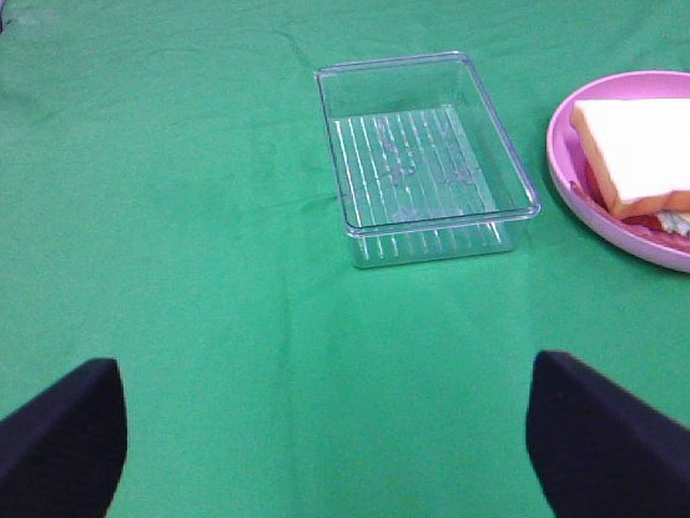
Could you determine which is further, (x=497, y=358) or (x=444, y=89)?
(x=444, y=89)

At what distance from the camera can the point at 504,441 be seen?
0.37 m

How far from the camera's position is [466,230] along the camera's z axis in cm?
42.7

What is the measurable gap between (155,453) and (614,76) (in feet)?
1.52

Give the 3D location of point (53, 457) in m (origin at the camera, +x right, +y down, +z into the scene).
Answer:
(-0.043, 0.029, 0.091)

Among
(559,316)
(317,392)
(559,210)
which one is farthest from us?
(559,210)

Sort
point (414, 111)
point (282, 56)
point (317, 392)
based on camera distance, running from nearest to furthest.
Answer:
point (317, 392) < point (414, 111) < point (282, 56)

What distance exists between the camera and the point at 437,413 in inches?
14.86

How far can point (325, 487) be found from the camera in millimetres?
351

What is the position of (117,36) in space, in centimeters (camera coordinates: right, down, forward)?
(-23.8, -23.3, 63.3)

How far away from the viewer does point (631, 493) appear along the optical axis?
0.292 feet

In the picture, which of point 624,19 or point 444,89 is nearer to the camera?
point 444,89

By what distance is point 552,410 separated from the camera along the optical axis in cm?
11.2

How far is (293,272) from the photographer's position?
44.3 cm

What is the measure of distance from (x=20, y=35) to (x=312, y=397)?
51.8 cm

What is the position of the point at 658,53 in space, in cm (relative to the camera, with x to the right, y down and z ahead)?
(30.3, -20.0, 60.6)

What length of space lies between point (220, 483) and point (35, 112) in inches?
15.54

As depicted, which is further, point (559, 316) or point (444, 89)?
point (444, 89)

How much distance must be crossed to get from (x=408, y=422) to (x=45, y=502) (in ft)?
0.99

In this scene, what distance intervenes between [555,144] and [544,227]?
0.251 feet

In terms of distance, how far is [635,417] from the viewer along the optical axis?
0.09 m

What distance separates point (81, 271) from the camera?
0.45 metres

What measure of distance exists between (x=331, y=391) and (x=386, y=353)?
4.4 cm
